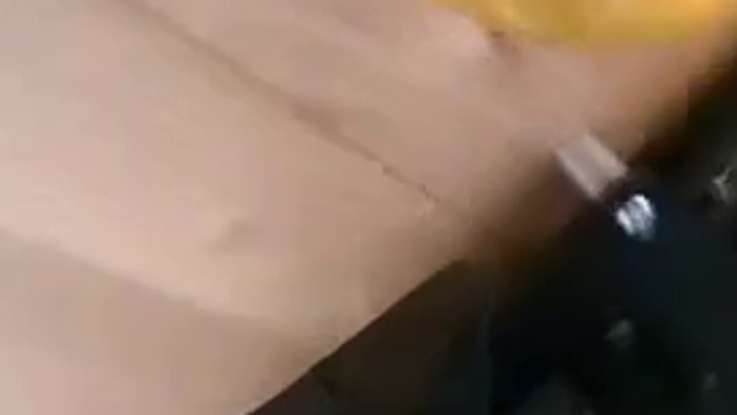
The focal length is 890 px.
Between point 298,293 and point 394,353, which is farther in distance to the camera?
point 298,293

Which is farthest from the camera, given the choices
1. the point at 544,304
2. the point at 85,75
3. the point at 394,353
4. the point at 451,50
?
the point at 544,304

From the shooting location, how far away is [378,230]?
0.20 m

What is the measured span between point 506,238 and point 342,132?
0.192ft

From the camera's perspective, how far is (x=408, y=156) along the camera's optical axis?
0.639 feet

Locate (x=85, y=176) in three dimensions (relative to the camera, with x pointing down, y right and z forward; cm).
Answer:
(-0.6, -4.9, 17.2)

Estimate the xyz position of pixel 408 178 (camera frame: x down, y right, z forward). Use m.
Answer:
(-0.006, 0.010, 0.198)

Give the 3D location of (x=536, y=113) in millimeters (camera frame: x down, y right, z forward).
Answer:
(-22, 39, 199)

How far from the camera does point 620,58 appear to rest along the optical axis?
198 millimetres

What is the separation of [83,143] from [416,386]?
113 mm

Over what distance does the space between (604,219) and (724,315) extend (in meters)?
0.04

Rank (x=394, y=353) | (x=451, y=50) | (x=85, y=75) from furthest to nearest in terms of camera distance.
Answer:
(x=451, y=50), (x=85, y=75), (x=394, y=353)

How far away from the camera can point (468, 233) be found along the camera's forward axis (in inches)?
8.46

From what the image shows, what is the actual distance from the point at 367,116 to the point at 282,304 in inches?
1.95

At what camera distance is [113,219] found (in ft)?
0.59

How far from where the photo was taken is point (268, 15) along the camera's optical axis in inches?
6.52

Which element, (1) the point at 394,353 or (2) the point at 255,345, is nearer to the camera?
(1) the point at 394,353

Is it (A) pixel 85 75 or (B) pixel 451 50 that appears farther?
(B) pixel 451 50

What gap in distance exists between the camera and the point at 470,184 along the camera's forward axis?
0.671ft

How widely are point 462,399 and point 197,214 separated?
0.11 meters

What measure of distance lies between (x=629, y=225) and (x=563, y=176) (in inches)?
0.96

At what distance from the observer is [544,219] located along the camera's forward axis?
0.732 feet

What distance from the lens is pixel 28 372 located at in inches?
7.60
